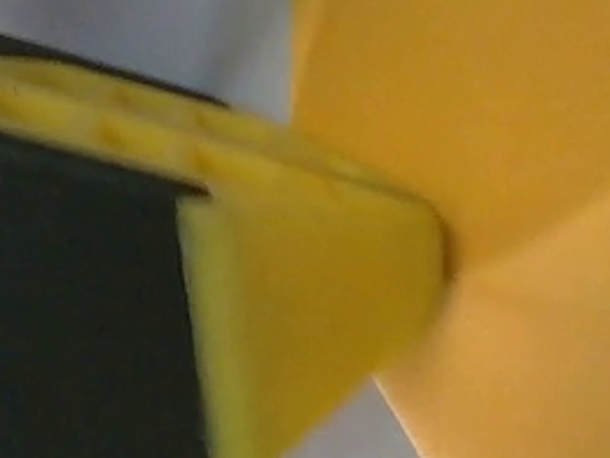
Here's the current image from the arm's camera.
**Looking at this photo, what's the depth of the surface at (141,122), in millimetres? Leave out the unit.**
111

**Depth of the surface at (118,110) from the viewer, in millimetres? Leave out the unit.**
113

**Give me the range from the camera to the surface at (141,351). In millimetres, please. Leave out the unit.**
94

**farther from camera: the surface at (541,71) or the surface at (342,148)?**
surface at (342,148)

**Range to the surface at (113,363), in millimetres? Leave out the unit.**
94

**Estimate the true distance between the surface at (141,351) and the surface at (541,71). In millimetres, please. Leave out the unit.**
55

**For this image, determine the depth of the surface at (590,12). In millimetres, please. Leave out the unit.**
104

